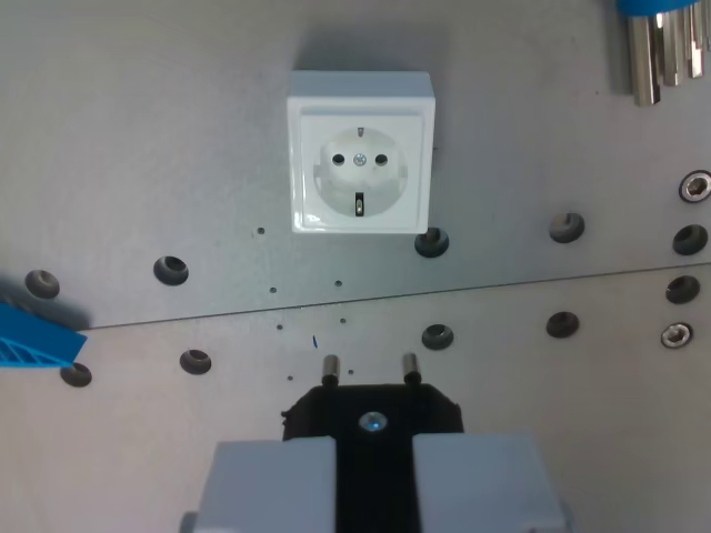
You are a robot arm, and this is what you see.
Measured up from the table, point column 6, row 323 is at 21 millimeters.
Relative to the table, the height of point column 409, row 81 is 23 millimeters.
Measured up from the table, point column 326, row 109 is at 52 millimeters.
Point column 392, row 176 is 40 millimeters above the table.
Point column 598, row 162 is 0 millimeters above the table.
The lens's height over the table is 316 millimeters.
